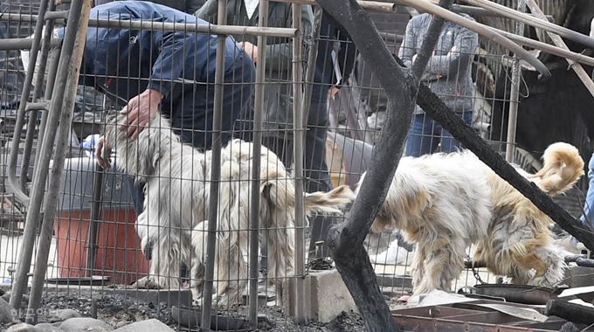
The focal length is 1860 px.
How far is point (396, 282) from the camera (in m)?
14.99
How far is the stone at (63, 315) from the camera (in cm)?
1026.6
